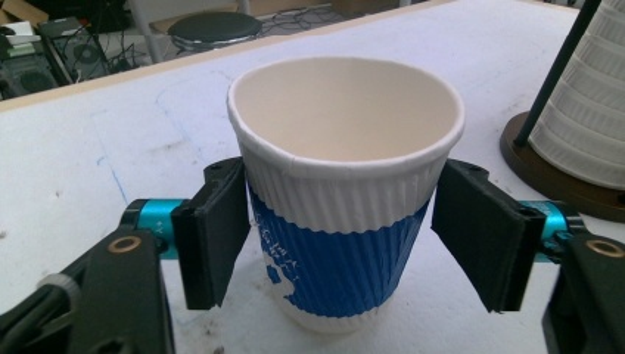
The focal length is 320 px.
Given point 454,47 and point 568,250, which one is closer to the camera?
point 568,250

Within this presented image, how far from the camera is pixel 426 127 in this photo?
97 millimetres

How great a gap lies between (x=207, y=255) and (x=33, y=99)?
0.33 m

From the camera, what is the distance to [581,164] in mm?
188

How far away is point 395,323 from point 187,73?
297 millimetres

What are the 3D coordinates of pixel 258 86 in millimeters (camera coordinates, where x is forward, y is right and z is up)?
(100, -17, 28)

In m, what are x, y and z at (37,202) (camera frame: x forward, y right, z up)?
(0.193, -0.167, -0.016)

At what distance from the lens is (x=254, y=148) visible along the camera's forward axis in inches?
2.98

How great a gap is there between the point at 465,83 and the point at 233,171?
293 millimetres

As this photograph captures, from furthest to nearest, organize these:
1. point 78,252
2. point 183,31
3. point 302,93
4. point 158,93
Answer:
1. point 183,31
2. point 158,93
3. point 78,252
4. point 302,93

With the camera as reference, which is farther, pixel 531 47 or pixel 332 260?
pixel 531 47

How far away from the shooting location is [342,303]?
0.327 ft

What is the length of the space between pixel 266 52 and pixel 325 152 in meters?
0.27

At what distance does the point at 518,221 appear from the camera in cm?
6.8

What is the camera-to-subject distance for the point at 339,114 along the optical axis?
12.2 centimetres

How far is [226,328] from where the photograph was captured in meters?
0.14

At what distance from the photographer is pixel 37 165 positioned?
0.22 meters

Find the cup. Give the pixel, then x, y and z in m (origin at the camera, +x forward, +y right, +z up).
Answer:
[344,192], at (0.072, 0.007, -0.003)
